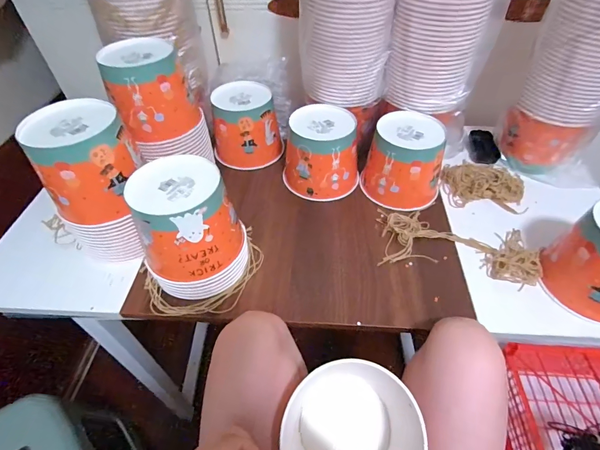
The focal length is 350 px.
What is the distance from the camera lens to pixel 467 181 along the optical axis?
28.34 inches

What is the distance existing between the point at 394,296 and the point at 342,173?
0.27 m

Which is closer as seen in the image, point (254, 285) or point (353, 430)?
point (353, 430)

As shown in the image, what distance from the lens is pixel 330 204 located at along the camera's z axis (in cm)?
72.7

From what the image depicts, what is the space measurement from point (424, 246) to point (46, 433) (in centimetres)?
86.9

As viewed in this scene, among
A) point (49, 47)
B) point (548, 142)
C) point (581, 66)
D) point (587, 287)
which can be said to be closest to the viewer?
point (587, 287)

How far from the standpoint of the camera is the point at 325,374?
0.53 m

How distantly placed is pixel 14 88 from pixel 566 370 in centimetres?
159.0

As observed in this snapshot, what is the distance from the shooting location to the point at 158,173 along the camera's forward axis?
520mm

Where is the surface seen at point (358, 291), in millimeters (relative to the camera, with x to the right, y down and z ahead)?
(97, 111, 575)

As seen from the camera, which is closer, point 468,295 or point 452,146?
point 468,295

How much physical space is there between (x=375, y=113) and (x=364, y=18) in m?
0.19

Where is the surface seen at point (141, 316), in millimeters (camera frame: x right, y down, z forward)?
(-259, 150, 569)

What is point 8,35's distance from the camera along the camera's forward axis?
0.93 m

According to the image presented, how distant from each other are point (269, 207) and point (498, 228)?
45.1cm

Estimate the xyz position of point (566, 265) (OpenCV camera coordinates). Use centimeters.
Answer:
(41.2, 6.3, 52.4)

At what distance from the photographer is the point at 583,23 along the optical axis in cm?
54.5

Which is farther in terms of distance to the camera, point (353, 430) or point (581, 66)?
point (581, 66)

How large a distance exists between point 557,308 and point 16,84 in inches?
54.94

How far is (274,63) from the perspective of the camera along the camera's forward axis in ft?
2.68

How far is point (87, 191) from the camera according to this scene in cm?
52.0

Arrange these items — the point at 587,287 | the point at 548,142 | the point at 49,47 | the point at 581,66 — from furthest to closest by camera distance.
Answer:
the point at 49,47 → the point at 548,142 → the point at 581,66 → the point at 587,287

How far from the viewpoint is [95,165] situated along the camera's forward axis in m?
0.50
